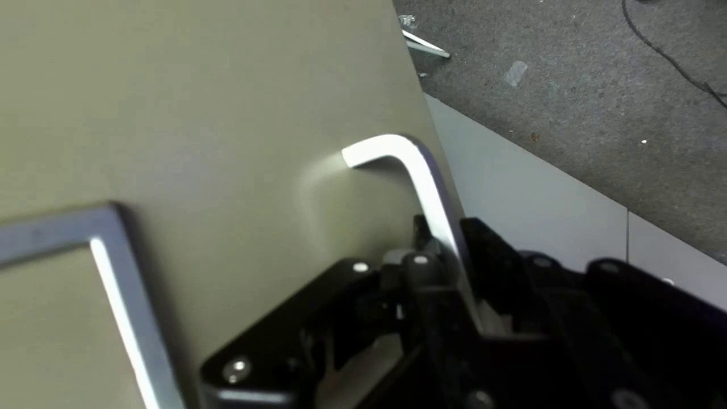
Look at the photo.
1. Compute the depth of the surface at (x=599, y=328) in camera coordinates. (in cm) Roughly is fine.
9
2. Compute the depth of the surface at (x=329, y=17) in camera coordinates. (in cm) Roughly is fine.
20
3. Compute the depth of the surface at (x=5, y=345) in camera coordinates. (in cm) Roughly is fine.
10
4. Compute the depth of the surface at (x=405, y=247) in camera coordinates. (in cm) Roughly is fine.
18
